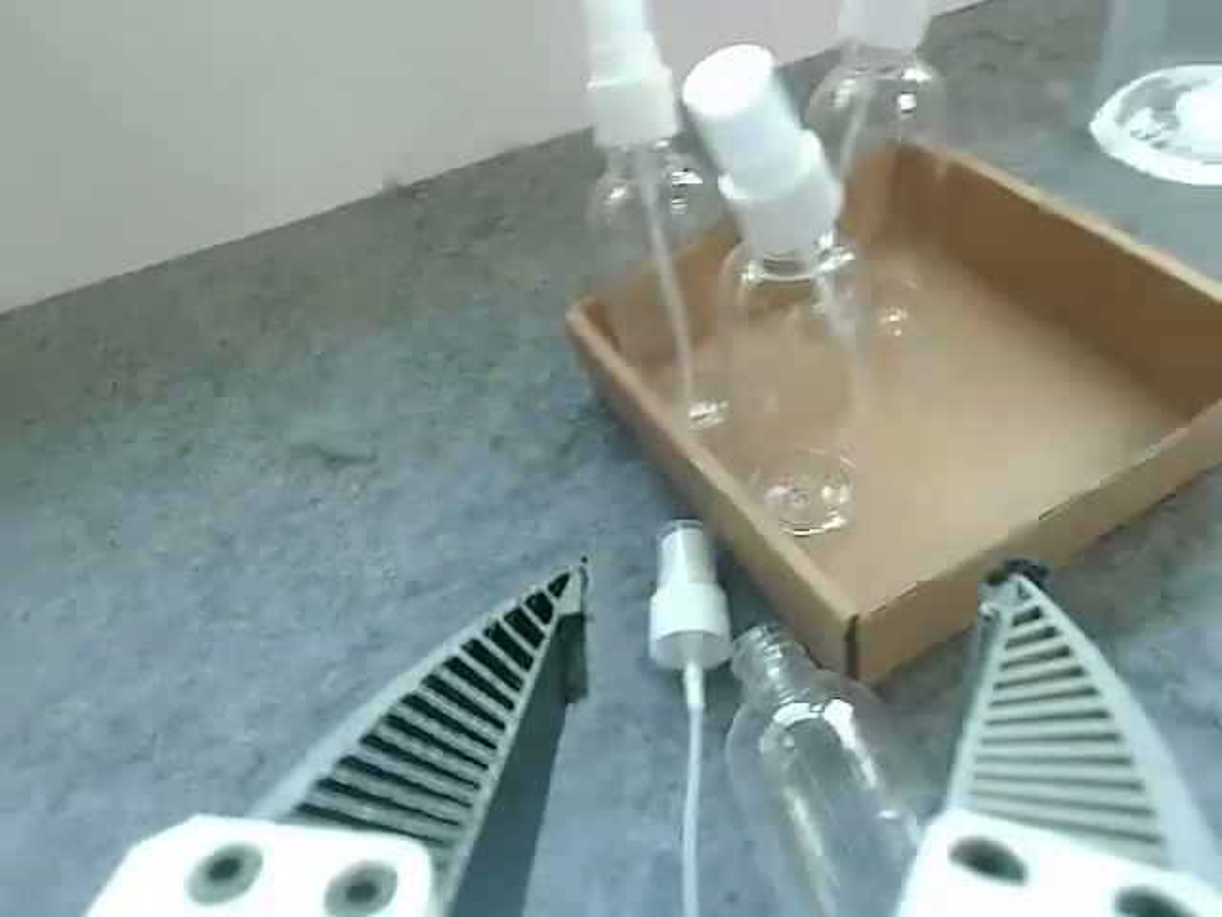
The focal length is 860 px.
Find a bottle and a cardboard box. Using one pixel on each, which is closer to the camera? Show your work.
Bottle: at (829, 791), depth ≈ 22.0 cm
Cardboard box: at (1062, 405), depth ≈ 28.2 cm
Depths: 22.0 < 28.2
Closer to the camera: bottle
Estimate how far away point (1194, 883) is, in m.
0.069
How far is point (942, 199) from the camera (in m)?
0.323
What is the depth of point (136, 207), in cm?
44.4
